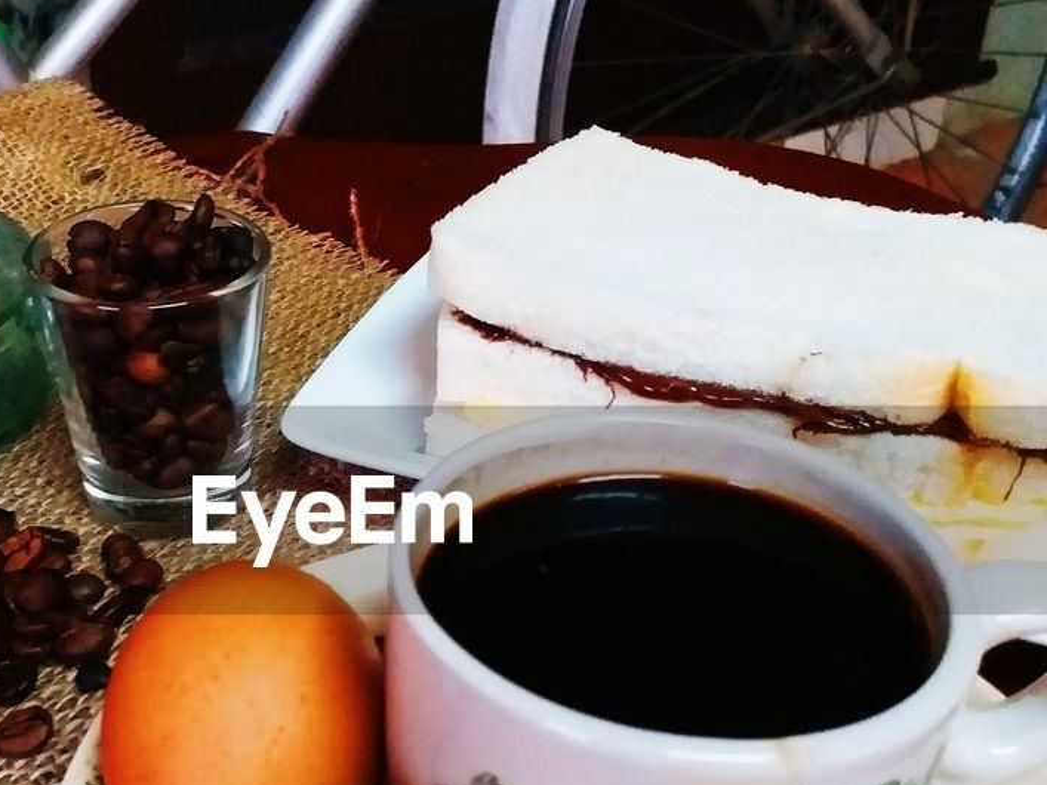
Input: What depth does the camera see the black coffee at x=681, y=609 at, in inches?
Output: 11.0 in
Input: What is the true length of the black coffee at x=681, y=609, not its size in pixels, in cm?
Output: 6.8 cm
